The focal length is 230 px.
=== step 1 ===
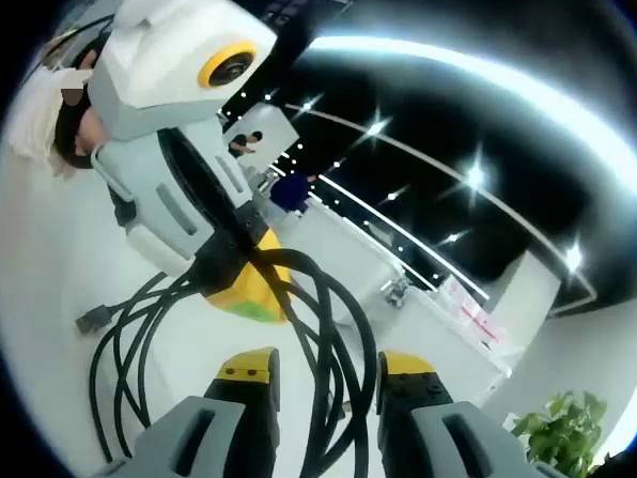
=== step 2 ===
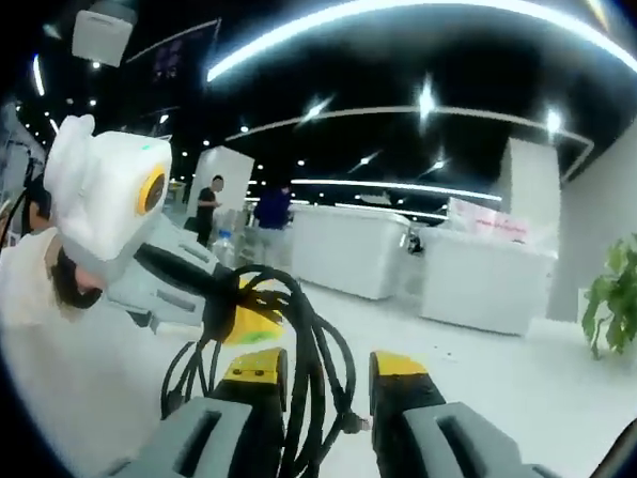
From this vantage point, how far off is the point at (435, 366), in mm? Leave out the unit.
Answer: 276
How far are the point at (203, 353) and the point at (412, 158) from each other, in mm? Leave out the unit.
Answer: 4340
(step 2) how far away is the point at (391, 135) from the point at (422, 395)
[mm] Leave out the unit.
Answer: 3949
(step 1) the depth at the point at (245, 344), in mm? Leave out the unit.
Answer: 252
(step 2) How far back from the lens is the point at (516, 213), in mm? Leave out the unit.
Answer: 1839
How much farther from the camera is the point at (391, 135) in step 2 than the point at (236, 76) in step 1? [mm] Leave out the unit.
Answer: 3296
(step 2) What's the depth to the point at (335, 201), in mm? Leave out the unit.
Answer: 4940
